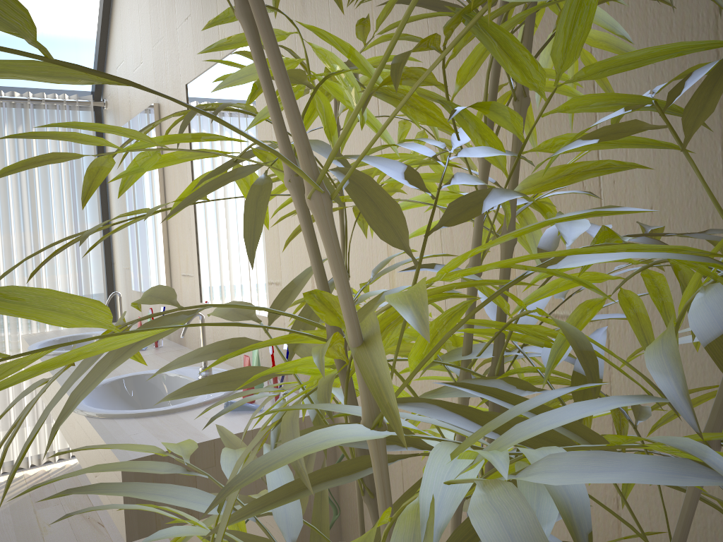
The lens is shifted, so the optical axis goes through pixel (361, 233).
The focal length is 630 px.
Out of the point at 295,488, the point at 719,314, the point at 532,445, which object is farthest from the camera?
the point at 532,445

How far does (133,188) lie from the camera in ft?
10.4

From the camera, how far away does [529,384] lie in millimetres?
418

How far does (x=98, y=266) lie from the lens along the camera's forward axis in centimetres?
366

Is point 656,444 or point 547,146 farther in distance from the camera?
point 547,146

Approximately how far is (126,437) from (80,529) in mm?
1599

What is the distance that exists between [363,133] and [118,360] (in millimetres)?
1138

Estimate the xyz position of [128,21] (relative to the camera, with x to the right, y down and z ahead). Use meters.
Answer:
(-1.17, -1.07, 3.15)

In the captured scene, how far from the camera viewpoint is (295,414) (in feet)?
1.14

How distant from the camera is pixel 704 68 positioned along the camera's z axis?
1.04 feet

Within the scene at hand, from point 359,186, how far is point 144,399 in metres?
2.02

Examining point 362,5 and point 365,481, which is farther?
point 362,5

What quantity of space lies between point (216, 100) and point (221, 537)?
6.68 feet

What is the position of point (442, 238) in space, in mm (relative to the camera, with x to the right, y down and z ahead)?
(159, 11, 1227)

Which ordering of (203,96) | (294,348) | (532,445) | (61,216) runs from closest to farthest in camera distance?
(532,445) < (294,348) < (203,96) < (61,216)

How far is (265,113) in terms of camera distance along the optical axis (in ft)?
1.63

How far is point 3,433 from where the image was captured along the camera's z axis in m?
3.39

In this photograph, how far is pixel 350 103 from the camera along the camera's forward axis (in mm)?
454

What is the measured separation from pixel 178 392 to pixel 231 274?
176cm

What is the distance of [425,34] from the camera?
1231 millimetres

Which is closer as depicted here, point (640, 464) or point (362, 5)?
point (640, 464)

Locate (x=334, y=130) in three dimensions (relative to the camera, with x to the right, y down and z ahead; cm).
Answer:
(-2, -8, 48)

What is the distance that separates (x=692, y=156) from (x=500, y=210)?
35cm
